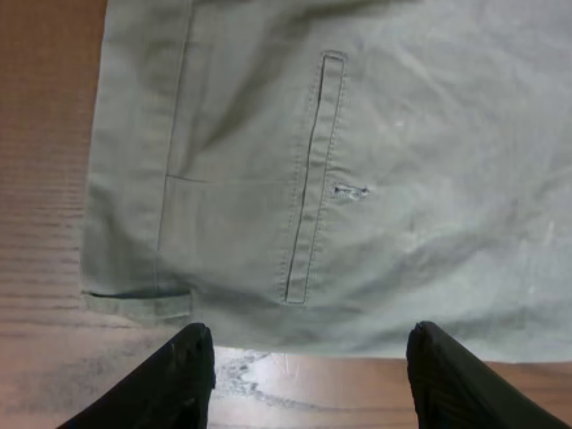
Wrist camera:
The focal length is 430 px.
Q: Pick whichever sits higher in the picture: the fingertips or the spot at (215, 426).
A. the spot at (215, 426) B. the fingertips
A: B.
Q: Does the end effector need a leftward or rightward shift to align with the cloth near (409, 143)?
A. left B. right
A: B.
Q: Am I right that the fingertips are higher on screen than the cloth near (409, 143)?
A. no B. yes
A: A.
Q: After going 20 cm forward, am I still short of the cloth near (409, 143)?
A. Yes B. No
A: B.
